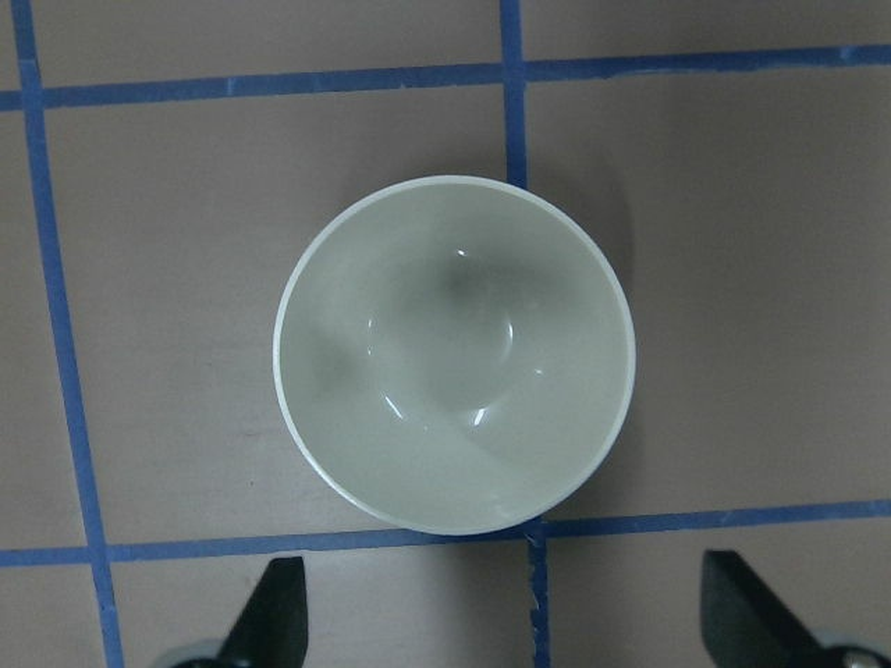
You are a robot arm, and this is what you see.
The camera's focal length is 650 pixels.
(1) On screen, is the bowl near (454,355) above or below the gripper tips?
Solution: above
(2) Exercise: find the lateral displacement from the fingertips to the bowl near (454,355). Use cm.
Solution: 1.1 centimeters left
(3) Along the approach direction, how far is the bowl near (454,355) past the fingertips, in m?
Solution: 0.183 meters
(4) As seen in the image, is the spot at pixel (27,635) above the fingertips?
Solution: no
